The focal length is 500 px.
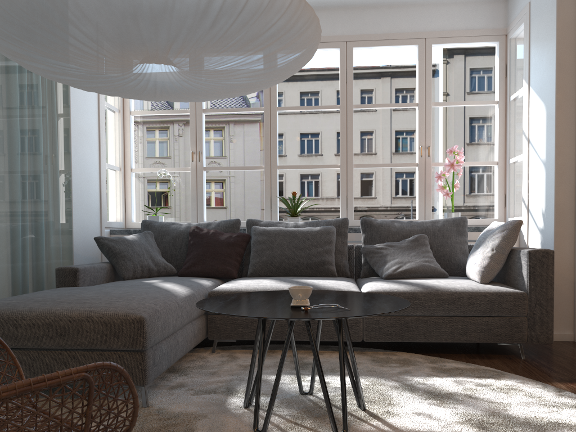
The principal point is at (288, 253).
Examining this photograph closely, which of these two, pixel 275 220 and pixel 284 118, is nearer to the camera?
pixel 275 220

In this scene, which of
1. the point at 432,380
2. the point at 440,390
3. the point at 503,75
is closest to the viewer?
the point at 440,390

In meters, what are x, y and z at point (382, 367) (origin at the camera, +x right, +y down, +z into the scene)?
(0.52, 0.62, 2.72)

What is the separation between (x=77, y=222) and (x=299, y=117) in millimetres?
58186

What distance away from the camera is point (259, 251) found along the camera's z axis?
3.72 m

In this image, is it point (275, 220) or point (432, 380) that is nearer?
point (432, 380)

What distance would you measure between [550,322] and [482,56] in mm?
54290

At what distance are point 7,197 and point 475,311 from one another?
2.87 metres

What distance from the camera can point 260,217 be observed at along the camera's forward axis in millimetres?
60533

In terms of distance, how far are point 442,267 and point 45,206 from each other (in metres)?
2.84

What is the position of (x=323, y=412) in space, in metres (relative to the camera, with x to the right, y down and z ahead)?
(0.14, 0.65, 2.04)

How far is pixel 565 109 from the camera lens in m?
3.40

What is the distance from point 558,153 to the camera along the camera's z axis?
11.2 ft

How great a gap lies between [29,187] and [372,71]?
58101mm

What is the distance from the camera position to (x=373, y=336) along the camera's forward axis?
9.79 feet

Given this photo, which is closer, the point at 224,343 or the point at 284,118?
the point at 224,343

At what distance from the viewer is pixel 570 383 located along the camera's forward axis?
2446 mm

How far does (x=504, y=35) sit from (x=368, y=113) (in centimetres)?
5514

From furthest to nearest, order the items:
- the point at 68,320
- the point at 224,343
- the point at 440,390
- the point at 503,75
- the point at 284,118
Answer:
the point at 284,118, the point at 503,75, the point at 224,343, the point at 440,390, the point at 68,320

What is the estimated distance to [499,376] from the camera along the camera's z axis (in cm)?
255

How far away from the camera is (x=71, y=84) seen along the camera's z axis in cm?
237

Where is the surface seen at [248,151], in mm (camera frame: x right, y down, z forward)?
(-4754, -12449, 60487)

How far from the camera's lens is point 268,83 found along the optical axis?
244cm
